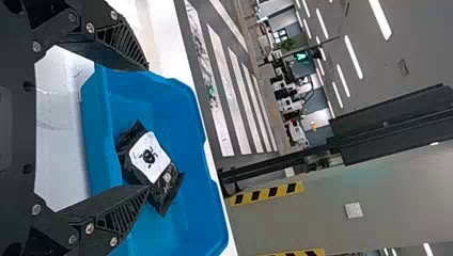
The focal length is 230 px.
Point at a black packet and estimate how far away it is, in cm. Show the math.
Pixel: (143, 157)
Opposite edges: (120, 135), (175, 198)
Span in the image = √((175 − 120)² + (198 − 135)²) = 84 px
Physical span ≈ 13.2 cm
Distance from the camera = focal length × physical span / span in the image = 230 × 13.2 / 84 = 36.1 cm
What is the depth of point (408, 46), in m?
3.48
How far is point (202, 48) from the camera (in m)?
3.14
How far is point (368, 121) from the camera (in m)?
1.52
